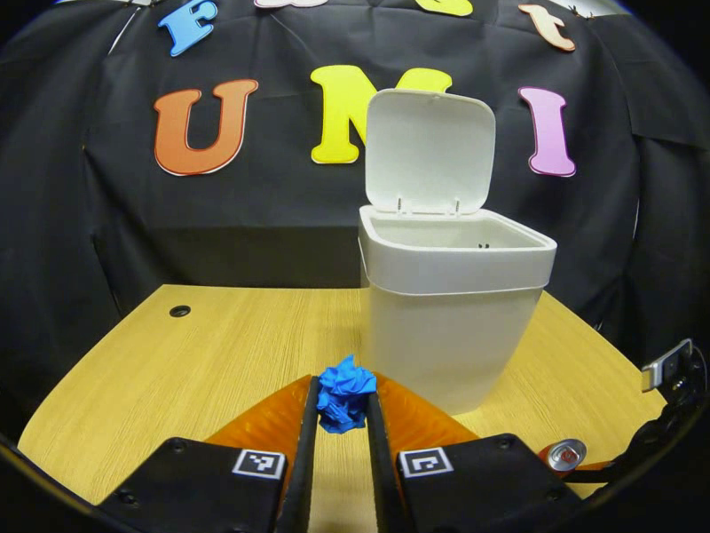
**What's the depth of the point at (180, 87) in this frame, in mm? Number only.**
470

**Give me the range from the camera to the point at (580, 224). I need it in mm. Number only.**
633

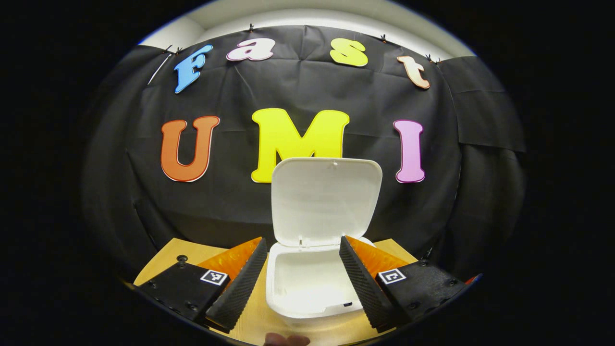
**What's the depth of the point at (400, 102) in this frame, in mm? Number only.**
509

**Give me the range from the camera to the point at (331, 133). I need it in mm. Number only.**
505

